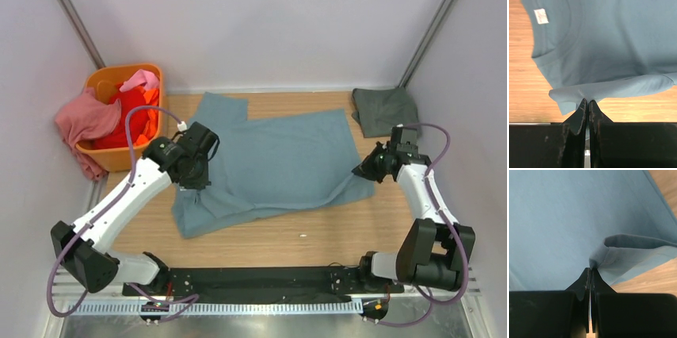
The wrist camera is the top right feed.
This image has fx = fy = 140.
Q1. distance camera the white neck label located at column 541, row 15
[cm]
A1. 27.0 centimeters

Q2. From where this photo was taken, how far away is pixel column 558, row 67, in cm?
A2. 31.5 centimeters

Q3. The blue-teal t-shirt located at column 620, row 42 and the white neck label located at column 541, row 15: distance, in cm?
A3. 16.8 centimeters

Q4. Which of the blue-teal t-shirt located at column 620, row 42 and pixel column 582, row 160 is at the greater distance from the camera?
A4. the blue-teal t-shirt located at column 620, row 42

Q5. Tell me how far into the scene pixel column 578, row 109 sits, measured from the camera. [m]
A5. 0.109 meters

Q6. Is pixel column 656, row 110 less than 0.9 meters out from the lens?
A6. yes

